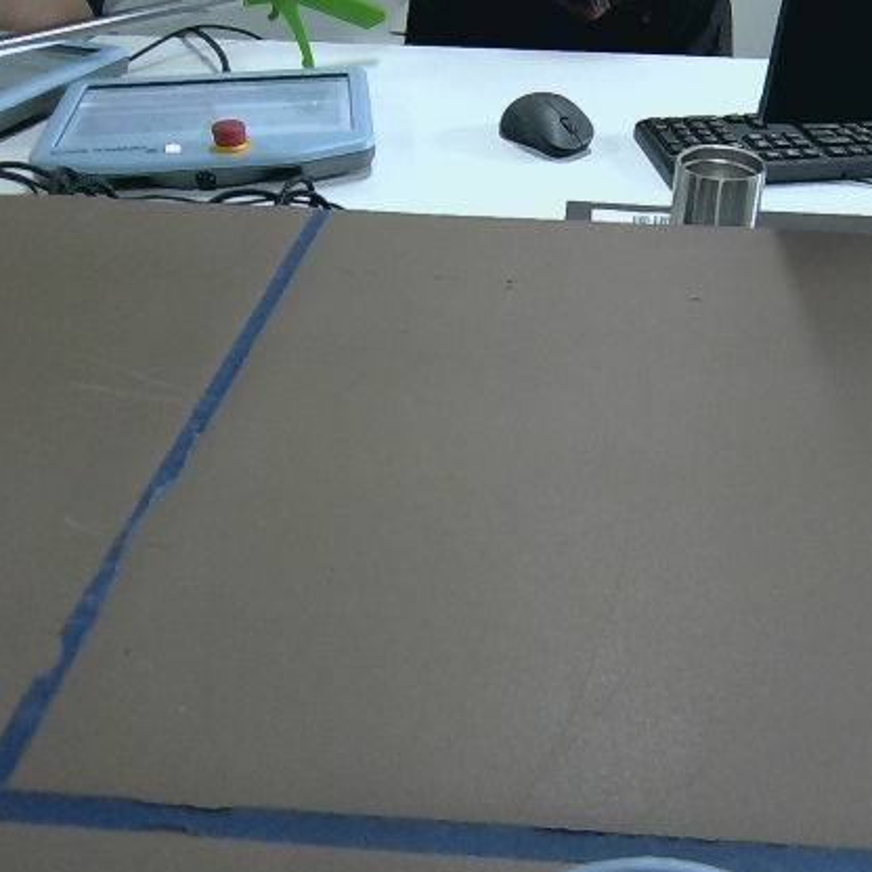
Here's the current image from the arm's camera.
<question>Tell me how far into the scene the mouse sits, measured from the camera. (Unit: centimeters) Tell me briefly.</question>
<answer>Approximately 92.8 centimetres.</answer>
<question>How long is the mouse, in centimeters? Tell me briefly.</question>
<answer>Estimated 8.9 centimetres.</answer>
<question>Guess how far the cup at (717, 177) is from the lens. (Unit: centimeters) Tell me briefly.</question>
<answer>Looks like 60.1 centimetres.</answer>
